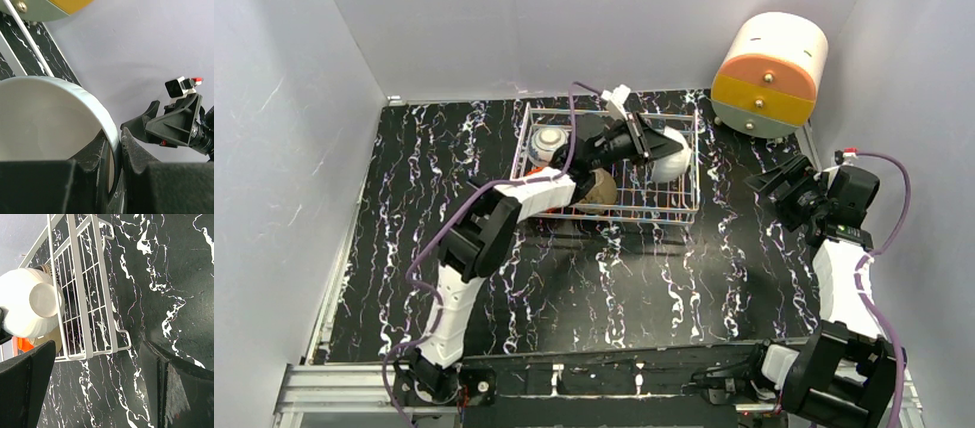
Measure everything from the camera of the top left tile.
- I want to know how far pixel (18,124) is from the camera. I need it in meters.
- 0.126 meters
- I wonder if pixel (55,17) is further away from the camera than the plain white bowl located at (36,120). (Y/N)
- Y
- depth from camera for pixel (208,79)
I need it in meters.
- 0.505 meters
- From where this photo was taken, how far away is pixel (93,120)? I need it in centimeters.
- 12.2 centimeters
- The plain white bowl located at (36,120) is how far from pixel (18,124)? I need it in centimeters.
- 1.3 centimeters
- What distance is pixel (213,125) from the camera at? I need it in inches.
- 13.8 inches
